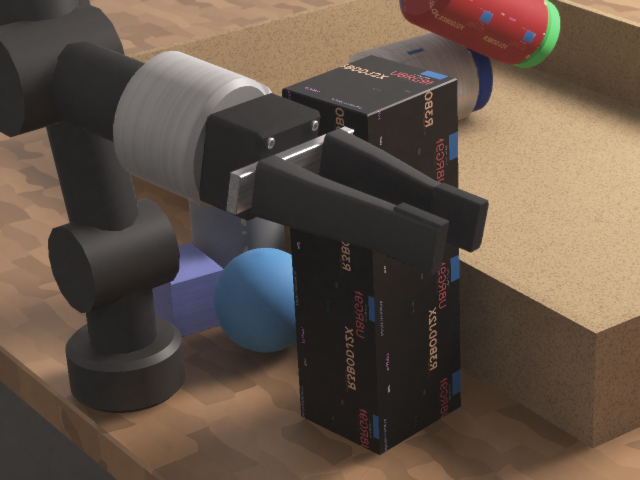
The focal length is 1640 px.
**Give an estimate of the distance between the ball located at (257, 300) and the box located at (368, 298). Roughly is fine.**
13 centimeters.

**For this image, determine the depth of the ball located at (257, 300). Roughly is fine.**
102 centimeters.

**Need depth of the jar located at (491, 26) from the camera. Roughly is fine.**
131 centimeters.

